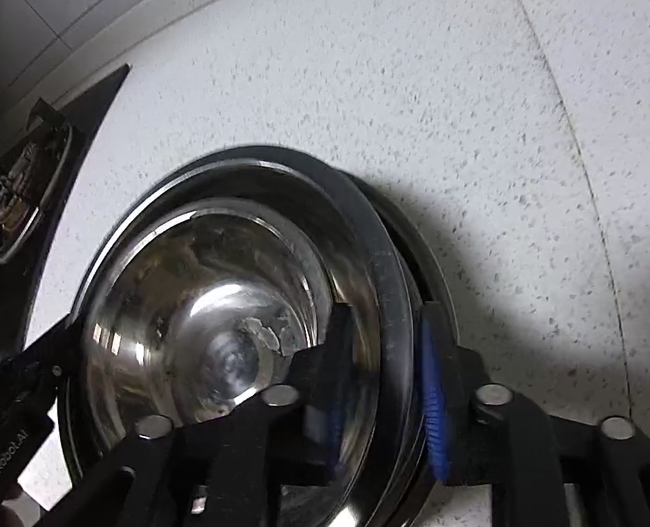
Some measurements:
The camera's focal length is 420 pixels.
When you look at this picture and think about how far things are from the camera, which would you say is nearer, the black gas hob near (25, 187) or the point at (404, 159)? -> The point at (404, 159)
When you look at this picture and think about how far things are from the camera, which would you say is nearer, the point at (342, 75) or the point at (603, 98)? -> The point at (603, 98)
When you look at this picture and think about how far things are from the camera, which would you say is nearer, the point at (549, 296) or the shiny steel bowl near (214, 315)? -> The point at (549, 296)
When you look at this picture and think about how far things are from the camera, which would you say is nearer, the point at (248, 23) or the point at (538, 317)? -> The point at (538, 317)
What's the depth to the point at (316, 1)? No need to be exact. -> 12 inches
In three-dimensional space, how far apart are the point at (549, 296) and the shiny steel bowl near (214, 315)? No need to be exact. -> 6 inches
